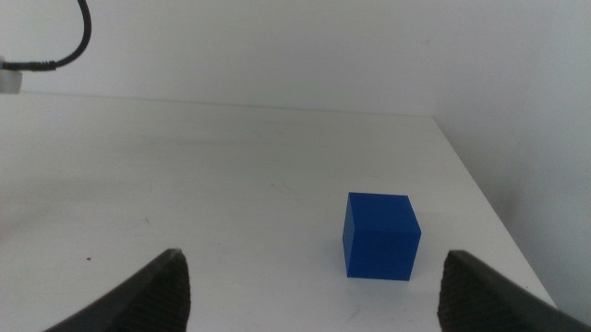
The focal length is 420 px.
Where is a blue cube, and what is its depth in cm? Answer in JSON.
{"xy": [382, 231], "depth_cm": 31.4}
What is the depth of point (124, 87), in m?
0.64
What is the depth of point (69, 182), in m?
0.43
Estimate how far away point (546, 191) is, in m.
0.57
